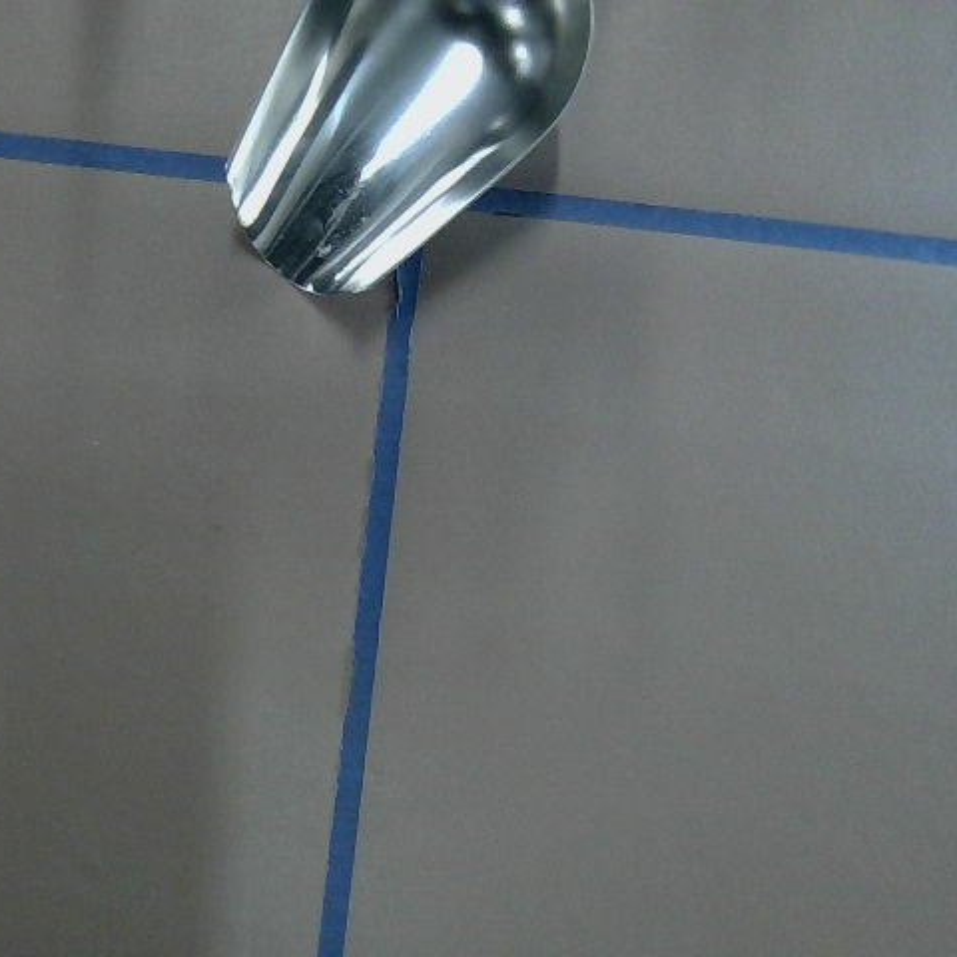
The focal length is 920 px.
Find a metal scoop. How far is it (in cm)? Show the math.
Position in the image: (401, 104)
Opposite edges: (238, 146), (533, 146)
Span in the image = 533 - 238 = 295 px
Real span ≈ 10.8 cm
Distance = focal length × real span / span in the image = 920 × 10.8 / 295 = 33.7 cm
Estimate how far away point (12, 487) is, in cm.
36.0
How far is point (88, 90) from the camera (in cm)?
35.8
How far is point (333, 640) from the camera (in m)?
0.36
